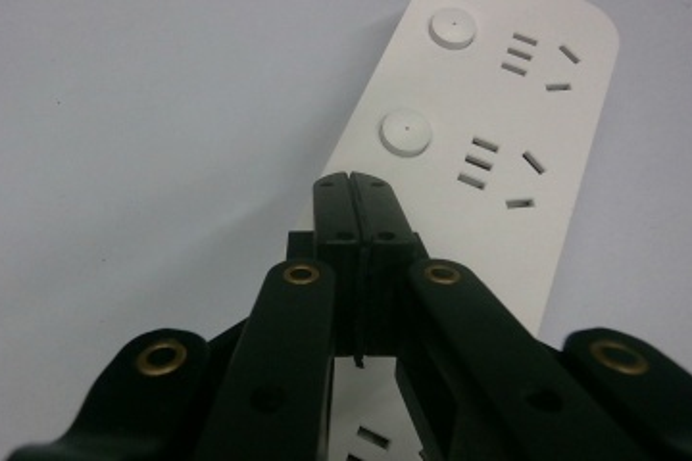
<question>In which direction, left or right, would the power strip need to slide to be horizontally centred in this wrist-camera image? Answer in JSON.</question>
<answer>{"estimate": "left"}</answer>
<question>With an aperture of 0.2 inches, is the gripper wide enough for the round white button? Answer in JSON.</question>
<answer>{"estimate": false}</answer>
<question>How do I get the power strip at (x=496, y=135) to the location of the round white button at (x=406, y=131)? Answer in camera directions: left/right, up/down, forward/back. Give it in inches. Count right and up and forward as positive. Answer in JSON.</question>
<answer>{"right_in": -1.1, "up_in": 0.0, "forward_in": -0.1}</answer>
